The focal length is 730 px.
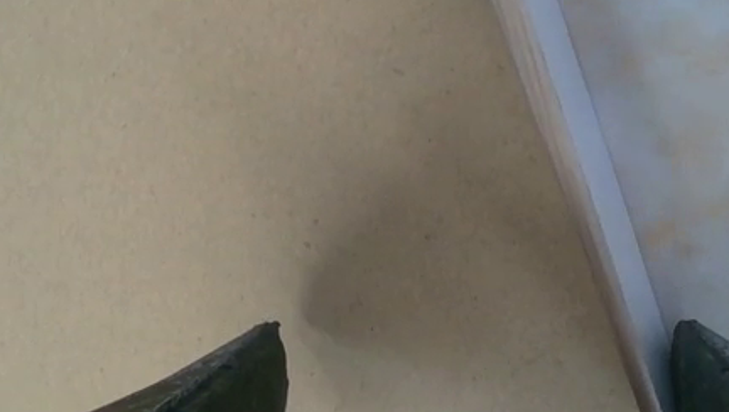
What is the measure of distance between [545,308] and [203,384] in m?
0.08

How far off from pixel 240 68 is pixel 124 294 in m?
0.08

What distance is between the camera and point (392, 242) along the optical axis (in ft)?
0.56

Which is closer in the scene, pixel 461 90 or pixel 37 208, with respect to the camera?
pixel 461 90

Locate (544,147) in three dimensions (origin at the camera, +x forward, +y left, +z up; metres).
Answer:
(0.148, -0.037, 0.012)

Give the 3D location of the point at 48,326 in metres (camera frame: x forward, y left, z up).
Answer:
(0.248, 0.097, -0.038)

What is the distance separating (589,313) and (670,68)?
53 millimetres

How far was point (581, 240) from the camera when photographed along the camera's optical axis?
0.486ft

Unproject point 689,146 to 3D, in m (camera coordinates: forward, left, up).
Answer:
(0.135, -0.064, 0.012)

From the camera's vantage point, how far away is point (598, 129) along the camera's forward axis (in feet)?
0.47

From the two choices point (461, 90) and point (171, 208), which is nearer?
point (461, 90)

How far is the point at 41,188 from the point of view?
23.4 centimetres

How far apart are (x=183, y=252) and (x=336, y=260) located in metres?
0.05

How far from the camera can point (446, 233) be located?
164 millimetres

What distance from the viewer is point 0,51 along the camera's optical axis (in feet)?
0.76

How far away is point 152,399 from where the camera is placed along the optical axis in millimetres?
107

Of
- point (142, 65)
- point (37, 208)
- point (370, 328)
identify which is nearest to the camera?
point (370, 328)

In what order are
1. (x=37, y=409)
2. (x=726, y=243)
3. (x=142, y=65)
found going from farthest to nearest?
1. (x=37, y=409)
2. (x=142, y=65)
3. (x=726, y=243)

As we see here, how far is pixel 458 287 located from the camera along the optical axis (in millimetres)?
165

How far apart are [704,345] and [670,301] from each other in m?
0.02

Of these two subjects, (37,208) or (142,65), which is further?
(37,208)

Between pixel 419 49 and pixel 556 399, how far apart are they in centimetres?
8.3

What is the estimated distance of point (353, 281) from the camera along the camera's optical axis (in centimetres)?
18.0
